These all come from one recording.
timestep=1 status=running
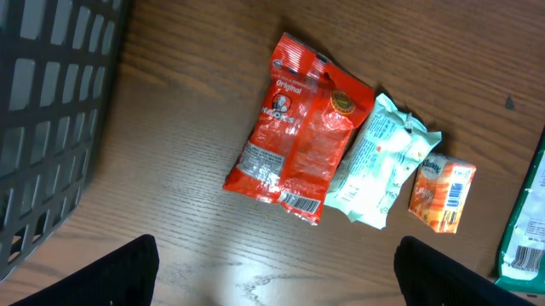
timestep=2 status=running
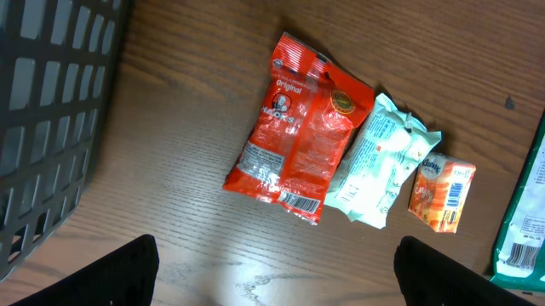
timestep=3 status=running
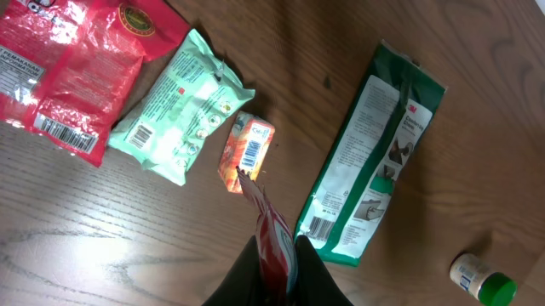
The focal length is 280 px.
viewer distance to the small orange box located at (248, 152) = 26 cm
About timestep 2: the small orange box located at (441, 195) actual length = 7 cm
